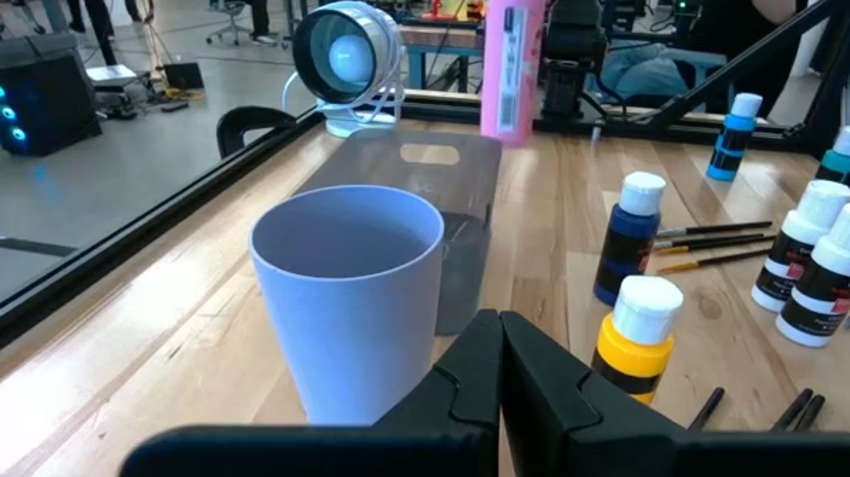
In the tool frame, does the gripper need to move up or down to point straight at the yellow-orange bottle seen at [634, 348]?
Down
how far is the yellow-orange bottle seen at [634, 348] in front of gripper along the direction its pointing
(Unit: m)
Around 0.086 m
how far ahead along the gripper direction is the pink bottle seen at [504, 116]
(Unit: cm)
Around 34.6 cm
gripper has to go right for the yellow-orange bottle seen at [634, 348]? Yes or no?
Yes
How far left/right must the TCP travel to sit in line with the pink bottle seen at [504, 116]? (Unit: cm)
3.1 cm right
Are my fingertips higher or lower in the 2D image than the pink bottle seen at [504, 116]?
Lower
